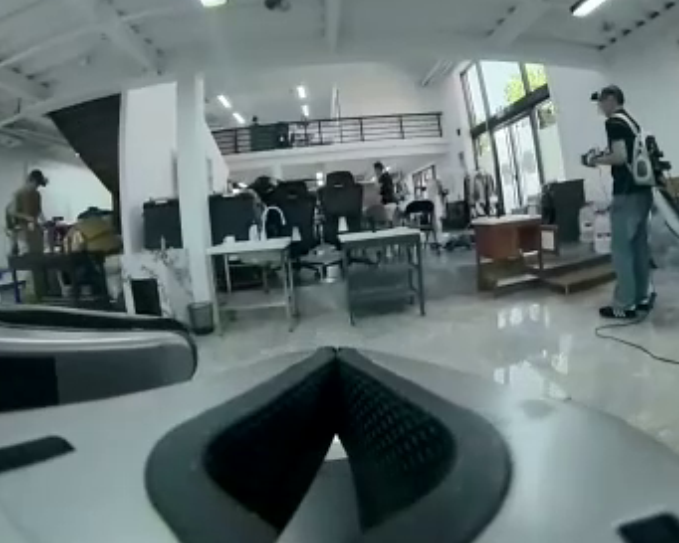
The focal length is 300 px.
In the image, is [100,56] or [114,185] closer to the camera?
[100,56]

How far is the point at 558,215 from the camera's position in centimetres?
394.9

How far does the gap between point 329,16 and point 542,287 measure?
369.6 centimetres

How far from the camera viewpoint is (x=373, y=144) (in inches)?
199.53

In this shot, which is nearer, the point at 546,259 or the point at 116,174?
the point at 546,259

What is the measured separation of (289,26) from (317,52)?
442 millimetres

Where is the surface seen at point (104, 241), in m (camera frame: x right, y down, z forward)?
(-2.927, -0.255, 3.197)

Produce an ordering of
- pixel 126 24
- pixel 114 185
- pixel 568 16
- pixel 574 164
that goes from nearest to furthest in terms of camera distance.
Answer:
1. pixel 126 24
2. pixel 568 16
3. pixel 574 164
4. pixel 114 185

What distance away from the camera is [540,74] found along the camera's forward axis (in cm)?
389.4

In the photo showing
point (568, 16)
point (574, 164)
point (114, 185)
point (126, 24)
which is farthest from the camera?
point (114, 185)

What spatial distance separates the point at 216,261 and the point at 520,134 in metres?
5.410

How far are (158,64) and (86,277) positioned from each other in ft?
9.041

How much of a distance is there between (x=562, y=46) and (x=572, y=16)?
2.256ft

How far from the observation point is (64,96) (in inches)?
103.09

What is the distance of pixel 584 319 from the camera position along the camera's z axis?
7.306ft

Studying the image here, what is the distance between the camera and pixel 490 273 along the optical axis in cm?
334.2

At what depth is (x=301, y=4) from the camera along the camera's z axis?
2179 mm

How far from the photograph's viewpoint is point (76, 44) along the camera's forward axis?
1986 mm

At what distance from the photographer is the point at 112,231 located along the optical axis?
3.415 metres

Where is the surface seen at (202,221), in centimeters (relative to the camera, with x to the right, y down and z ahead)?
(-150.0, -50.5, 307.8)

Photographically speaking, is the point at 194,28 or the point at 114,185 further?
the point at 114,185

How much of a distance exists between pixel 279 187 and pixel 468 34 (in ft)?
10.045

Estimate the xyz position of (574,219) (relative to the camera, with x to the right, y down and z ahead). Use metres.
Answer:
(3.626, -0.647, 3.934)
